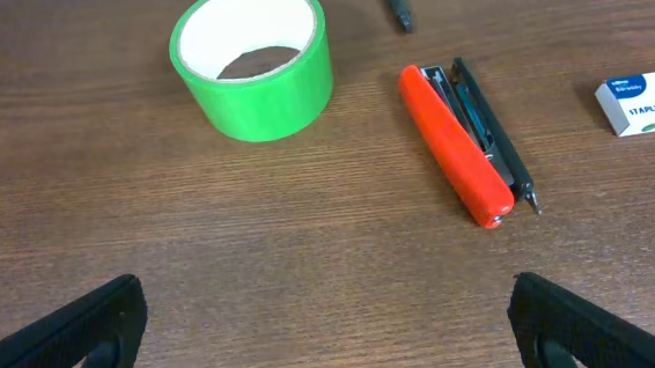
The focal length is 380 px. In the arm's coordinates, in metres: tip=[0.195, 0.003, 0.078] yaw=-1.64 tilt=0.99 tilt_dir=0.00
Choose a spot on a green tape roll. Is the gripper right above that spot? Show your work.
Green tape roll: at (260, 14)
Going straight down, the gripper lands at: (351, 332)
Error right in the picture ≈ -0.055 m
Error up in the picture ≈ 0.189 m
Picture right, in the arm's axes = (cos(yaw), sin(yaw)) = (cos(-1.64), sin(-1.64)) = (-0.069, -0.998)
Picture up, in the arm's axes = (-sin(yaw), cos(yaw)) = (0.998, -0.069)
Move = error right × picture right + error up × picture up = -0.055 × (-0.069, -0.998) + 0.189 × (0.998, -0.069) = (0.192, 0.042) m
Goal = tip + move = (0.195, 0.003) + (0.192, 0.042) = (0.387, 0.045) m
Length of the move = √(0.192² + 0.042²) = 0.197 m
Lined up (within 0.02 m)? 0.197 ≥ 0.02, so no
